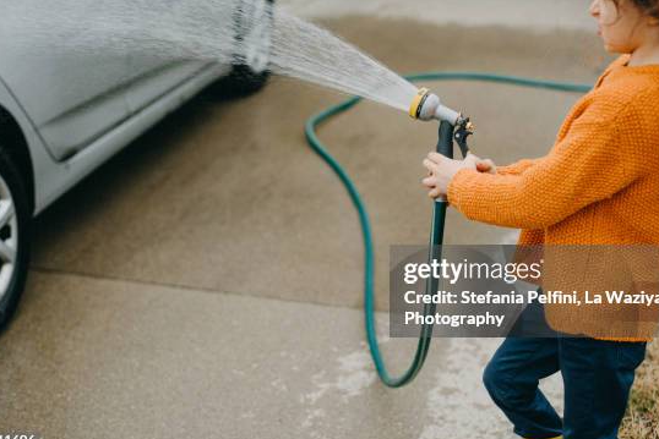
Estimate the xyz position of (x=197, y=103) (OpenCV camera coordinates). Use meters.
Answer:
(-0.95, -0.84, 5.38)

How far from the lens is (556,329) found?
173 cm

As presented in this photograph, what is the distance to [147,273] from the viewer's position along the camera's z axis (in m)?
3.41

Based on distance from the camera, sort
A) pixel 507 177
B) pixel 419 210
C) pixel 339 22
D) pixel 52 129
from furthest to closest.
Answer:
pixel 339 22 > pixel 419 210 > pixel 52 129 > pixel 507 177

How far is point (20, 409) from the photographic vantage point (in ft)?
8.57

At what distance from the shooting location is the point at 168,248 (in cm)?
360

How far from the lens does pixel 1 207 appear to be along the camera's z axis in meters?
2.90

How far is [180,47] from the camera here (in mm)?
3864

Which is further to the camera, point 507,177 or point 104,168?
point 104,168

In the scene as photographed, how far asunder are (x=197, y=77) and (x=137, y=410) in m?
2.34

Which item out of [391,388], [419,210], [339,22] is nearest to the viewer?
[391,388]

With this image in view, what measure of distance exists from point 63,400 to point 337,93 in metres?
3.38

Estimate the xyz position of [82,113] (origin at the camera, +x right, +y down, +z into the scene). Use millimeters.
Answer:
(-1112, -480, 3365)

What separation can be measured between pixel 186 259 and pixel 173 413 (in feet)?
3.45

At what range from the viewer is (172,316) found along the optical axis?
311 cm

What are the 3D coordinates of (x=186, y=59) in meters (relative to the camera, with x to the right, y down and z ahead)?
(-0.80, -0.90, 4.18)

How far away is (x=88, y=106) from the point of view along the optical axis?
3.41 meters

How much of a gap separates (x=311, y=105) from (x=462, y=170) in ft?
12.0

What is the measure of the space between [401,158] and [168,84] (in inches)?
55.2

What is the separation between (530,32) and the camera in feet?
22.1

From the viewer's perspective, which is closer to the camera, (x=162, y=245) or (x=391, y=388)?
(x=391, y=388)

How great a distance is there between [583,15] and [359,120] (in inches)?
122

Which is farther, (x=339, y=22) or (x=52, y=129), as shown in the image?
(x=339, y=22)
